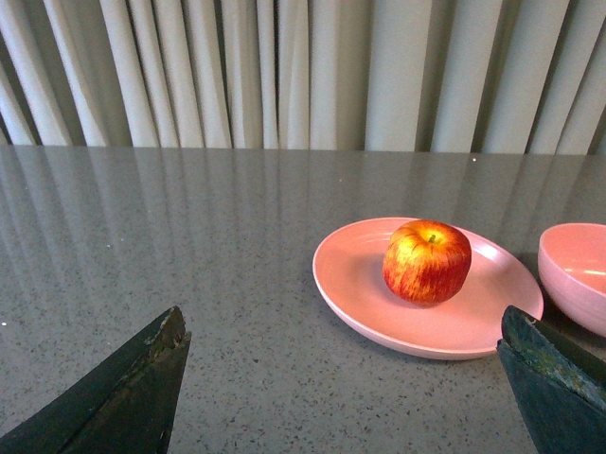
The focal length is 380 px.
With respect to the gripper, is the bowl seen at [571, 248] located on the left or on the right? right
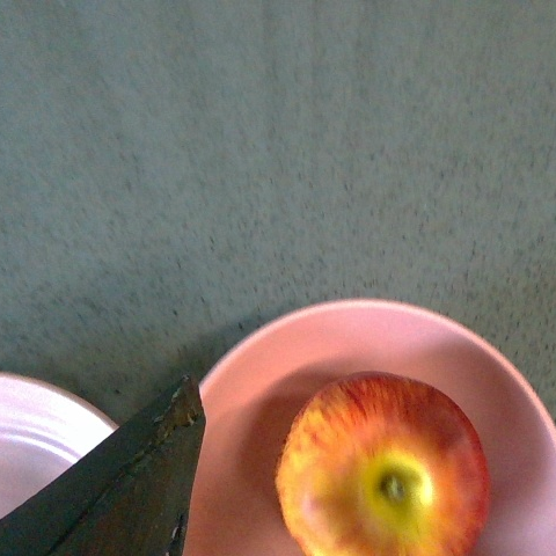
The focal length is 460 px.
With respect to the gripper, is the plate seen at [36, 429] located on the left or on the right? left
